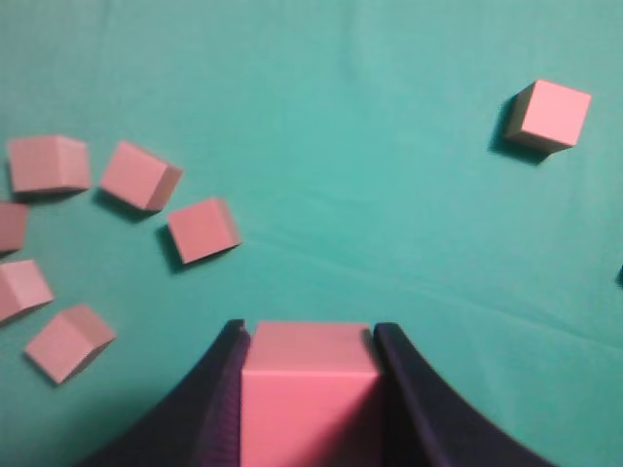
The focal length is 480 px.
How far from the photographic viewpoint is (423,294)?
296 mm

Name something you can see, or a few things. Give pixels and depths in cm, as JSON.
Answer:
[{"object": "pink cube", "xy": [308, 390], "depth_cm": 9.7}]

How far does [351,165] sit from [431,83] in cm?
7.0

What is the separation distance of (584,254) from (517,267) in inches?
1.57

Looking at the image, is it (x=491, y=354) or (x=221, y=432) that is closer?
(x=221, y=432)

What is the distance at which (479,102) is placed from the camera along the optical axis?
0.960ft

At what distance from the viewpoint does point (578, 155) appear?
0.950 ft

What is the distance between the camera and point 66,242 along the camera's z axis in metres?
0.30

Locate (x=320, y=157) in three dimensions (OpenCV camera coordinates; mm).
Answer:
(4, -37, 298)

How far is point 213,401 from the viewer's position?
0.265 feet

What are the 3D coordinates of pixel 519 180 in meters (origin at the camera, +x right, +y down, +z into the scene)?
(0.125, -0.022, 0.292)

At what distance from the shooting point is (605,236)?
28.9cm

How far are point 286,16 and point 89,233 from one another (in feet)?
0.60

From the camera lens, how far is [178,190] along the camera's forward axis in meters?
0.30

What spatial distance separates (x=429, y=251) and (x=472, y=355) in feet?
0.23

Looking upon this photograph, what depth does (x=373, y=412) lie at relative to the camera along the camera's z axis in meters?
0.10
